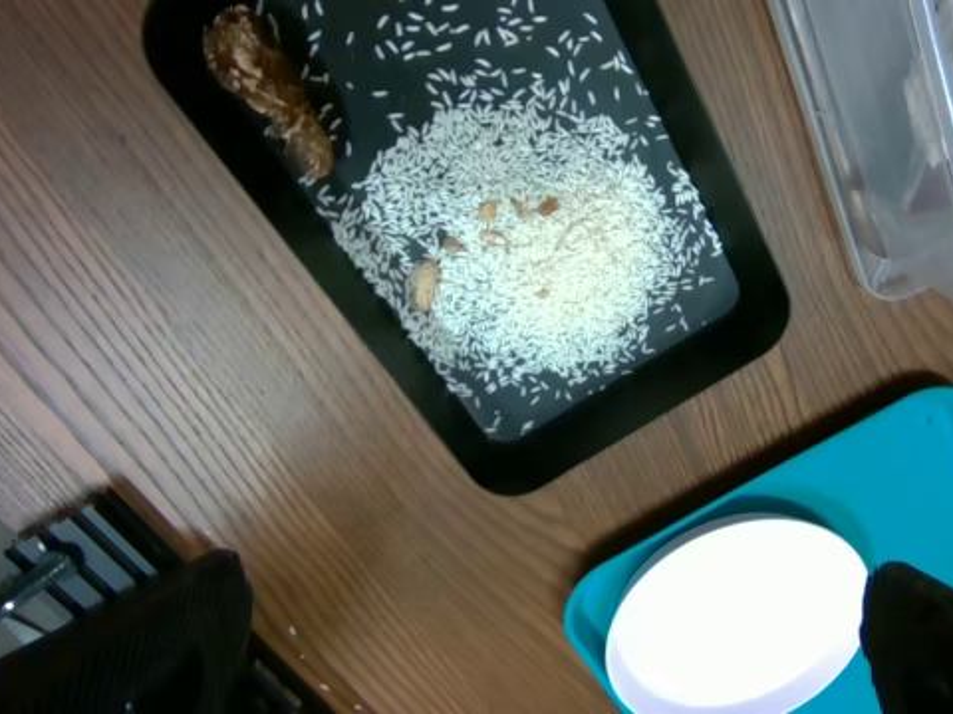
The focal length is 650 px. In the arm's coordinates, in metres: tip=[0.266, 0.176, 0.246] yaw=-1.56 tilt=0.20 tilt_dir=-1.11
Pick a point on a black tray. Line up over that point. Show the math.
Black tray: at (511, 467)
Where the gripper would land: (472, 249)
Error right in the image ≈ 0.016 m
Error up in the image ≈ -0.123 m
Image right, in the arm's axes = (cos(yaw), sin(yaw)) = (cos(-1.56), sin(-1.56)) = (0.011, -1.000)
Image up, in the arm's axes = (-sin(yaw), cos(yaw)) = (1.000, 0.011)
Move = error right × image right + error up × image up = 0.016 × (0.011, -1.000) + (-0.123) × (1.000, 0.011) = (-0.123, -0.017) m
Target = tip + move = (0.266, 0.176) + (-0.123, -0.017) = (0.143, 0.159) m
Length of the move = √((-0.123)² + (-0.017)²) = 0.124 m
Lined up already (within 0.02 m)? 0.124 ≥ 0.02, so no
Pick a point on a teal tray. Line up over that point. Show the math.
Teal tray: at (900, 482)
Where the gripper would land: (472, 249)
Error right in the image ≈ 0.278 m
Error up in the image ≈ -0.166 m
Image right, in the arm's axes = (cos(yaw), sin(yaw)) = (cos(-1.56), sin(-1.56)) = (0.011, -1.000)
Image up, in the arm's axes = (-sin(yaw), cos(yaw)) = (1.000, 0.011)
Move = error right × image right + error up × image up = 0.278 × (0.011, -1.000) + (-0.166) × (1.000, 0.011) = (-0.163, -0.280) m
Target = tip + move = (0.266, 0.176) + (-0.163, -0.280) = (0.103, -0.104) m
Length of the move = √((-0.163)² + (-0.280)²) = 0.324 m
Lined up already (within 0.02 m)? 0.324 ≥ 0.02, so no
